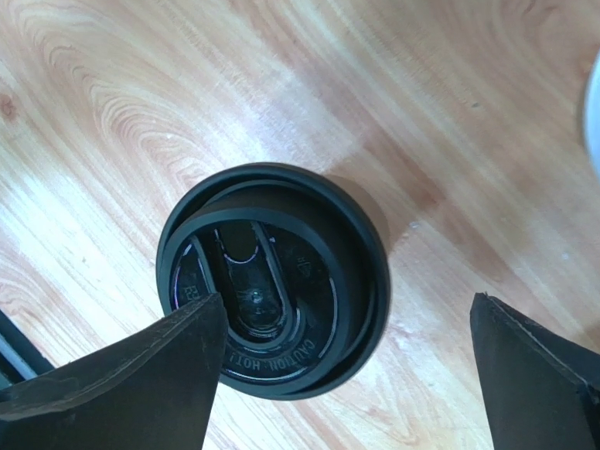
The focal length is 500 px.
Query: How far must the fingertips go to be at the black round lid? Roughly is fine. Answer in a sentence.
Result: From the fingertips, the distance to the black round lid comes to 0.03 m.
